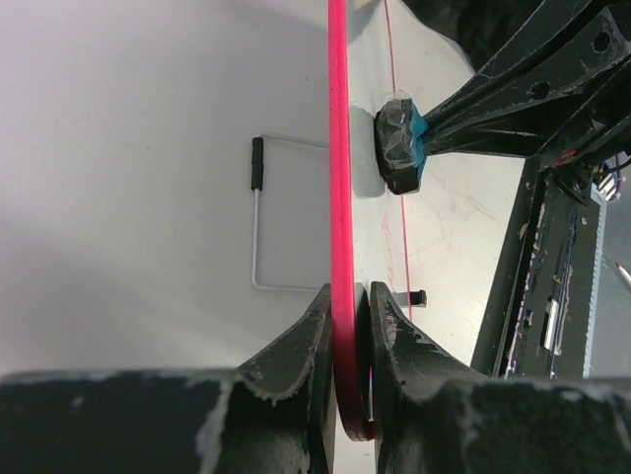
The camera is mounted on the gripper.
The surface at <503, 103> lies at roughly 20.5 centimeters from the camera.
The surface at <433, 88> is at a depth of 55.4 centimeters.
In this photo, of the surface at <124, 123> and the surface at <317, 73>, the more distant one is the surface at <317, 73>.
Seen from the camera, the surface at <452, 257> lies at a depth of 46.8 centimeters.
The camera is separated from the surface at <492, 250> by 50.1 centimeters.
The distance of the surface at <452, 257> from the surface at <124, 123> is about 34.7 centimeters.
